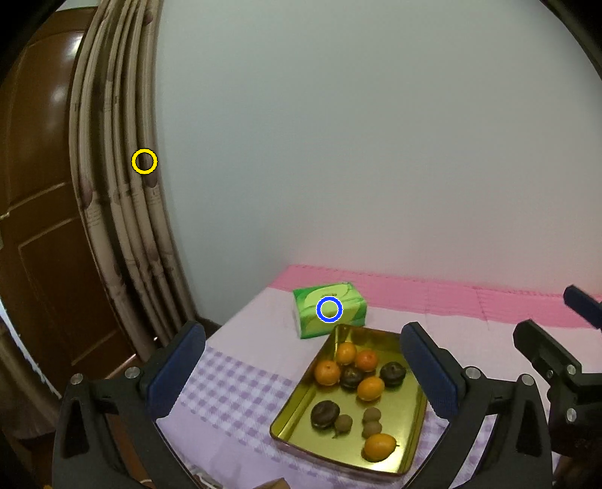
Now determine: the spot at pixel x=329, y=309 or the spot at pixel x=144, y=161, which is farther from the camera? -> The spot at pixel x=144, y=161
